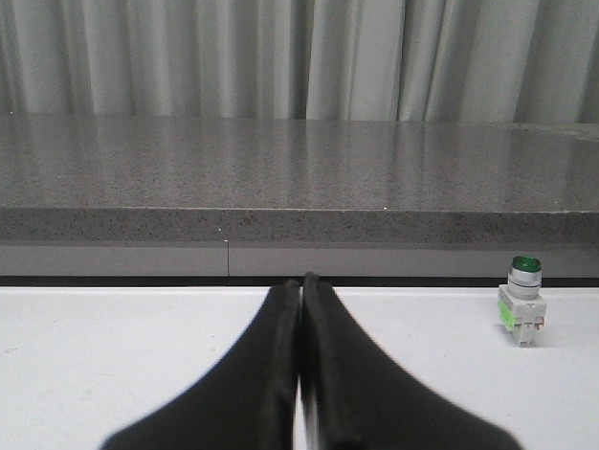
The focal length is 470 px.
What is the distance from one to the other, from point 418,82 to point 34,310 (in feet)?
2.954

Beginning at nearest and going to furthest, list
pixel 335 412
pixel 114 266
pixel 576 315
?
pixel 335 412 < pixel 576 315 < pixel 114 266

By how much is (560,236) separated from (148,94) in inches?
36.26

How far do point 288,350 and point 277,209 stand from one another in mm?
424

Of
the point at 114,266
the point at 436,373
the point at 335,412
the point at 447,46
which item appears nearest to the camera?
the point at 335,412

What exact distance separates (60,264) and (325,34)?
75.7cm

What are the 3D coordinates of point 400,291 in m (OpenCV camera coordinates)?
(0.116, 0.076, 0.542)

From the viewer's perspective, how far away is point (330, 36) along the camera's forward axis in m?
1.043

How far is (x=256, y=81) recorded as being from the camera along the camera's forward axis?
3.626 ft

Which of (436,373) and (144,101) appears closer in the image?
(436,373)

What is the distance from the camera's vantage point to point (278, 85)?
1.085 metres

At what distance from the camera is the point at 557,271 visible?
554 millimetres

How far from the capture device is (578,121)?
1.145m

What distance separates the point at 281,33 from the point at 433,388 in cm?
86.3

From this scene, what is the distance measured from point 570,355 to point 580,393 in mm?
51

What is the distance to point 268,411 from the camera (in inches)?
2.63

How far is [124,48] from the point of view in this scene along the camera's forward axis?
1078 millimetres

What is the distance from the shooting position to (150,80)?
42.52 inches

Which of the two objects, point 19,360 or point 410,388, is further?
point 19,360

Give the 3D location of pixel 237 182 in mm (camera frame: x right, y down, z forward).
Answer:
(-80, -55, 605)

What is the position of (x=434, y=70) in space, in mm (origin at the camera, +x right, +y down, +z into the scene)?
(311, -356, 1071)

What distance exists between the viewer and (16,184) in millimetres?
583
